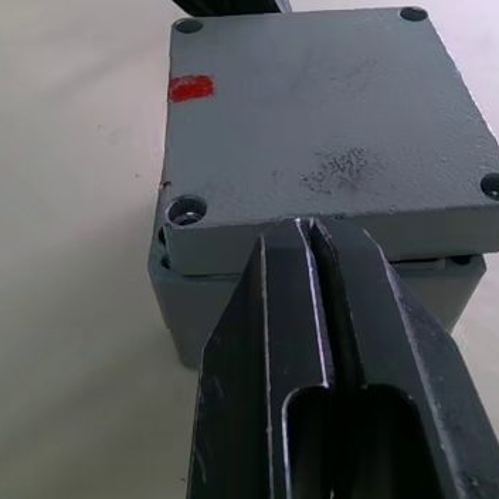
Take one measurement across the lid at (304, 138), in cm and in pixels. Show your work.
Actual size ≈ 6.9 cm
Opposite edges: (167, 148), (486, 127)
Apparent size = √((486 − 167)² + (148 − 127)²) = 320 px
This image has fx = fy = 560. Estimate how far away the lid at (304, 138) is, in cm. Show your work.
Distance = focal length × actual size ÷ apparent size = 560 × 6.9 ÷ 320 = 12.1 cm
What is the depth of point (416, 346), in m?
0.065
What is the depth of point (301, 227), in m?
0.098
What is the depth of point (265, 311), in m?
0.068
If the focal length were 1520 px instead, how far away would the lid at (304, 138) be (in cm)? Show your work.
Distance = focal length × actual size ÷ apparent size = 1520 × 6.9 ÷ 320 = 32.8 cm
